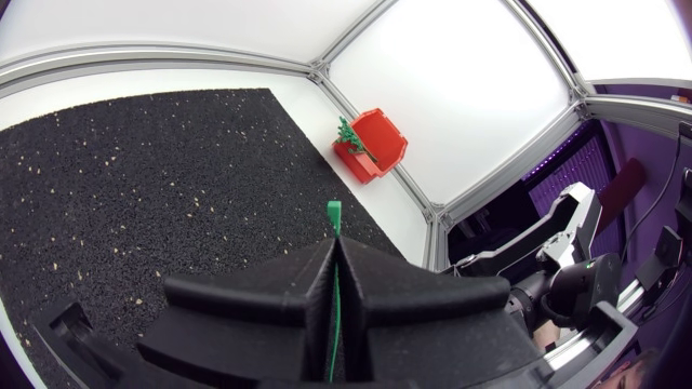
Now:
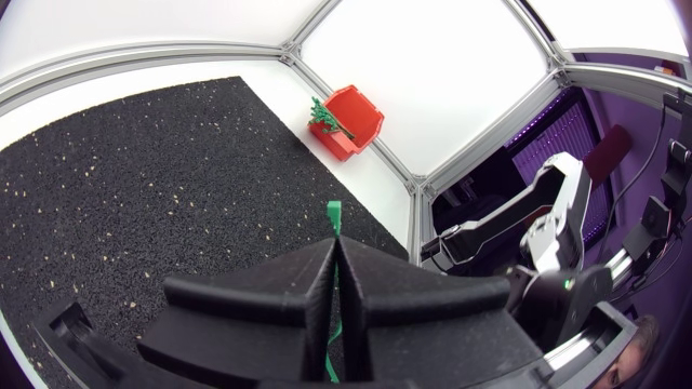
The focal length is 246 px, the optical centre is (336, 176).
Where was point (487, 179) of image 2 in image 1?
[502, 212]
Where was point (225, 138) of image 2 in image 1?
[251, 148]
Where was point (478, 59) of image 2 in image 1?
[503, 90]
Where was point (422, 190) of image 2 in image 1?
[439, 219]
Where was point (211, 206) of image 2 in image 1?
[231, 214]
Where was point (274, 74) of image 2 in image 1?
[302, 90]
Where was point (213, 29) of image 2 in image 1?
[246, 39]
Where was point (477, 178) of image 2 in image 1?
[492, 211]
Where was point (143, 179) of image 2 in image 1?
[164, 178]
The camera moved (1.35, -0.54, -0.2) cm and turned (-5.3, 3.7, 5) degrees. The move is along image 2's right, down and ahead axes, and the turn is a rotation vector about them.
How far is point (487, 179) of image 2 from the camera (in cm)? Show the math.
Match in image 1: (502, 212)
Lens distortion: too large to triangulate
Estimated depth ≈ 170.2 cm
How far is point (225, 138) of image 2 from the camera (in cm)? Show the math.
Match in image 1: (251, 148)
Lens distortion: too large to triangulate
Estimated depth ≈ 36.7 cm
